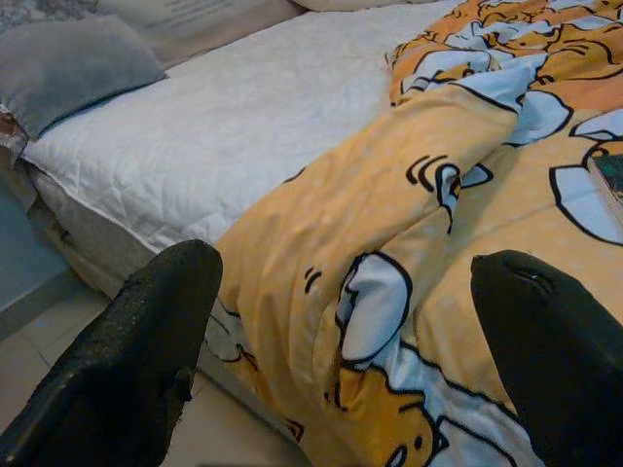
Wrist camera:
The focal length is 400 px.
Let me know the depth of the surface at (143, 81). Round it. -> 107 centimetres
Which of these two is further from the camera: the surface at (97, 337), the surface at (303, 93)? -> The surface at (303, 93)
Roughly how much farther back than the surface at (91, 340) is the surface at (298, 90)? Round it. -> 75 centimetres
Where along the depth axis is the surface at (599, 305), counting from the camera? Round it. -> 7 centimetres
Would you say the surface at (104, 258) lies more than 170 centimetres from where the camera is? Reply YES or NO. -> NO
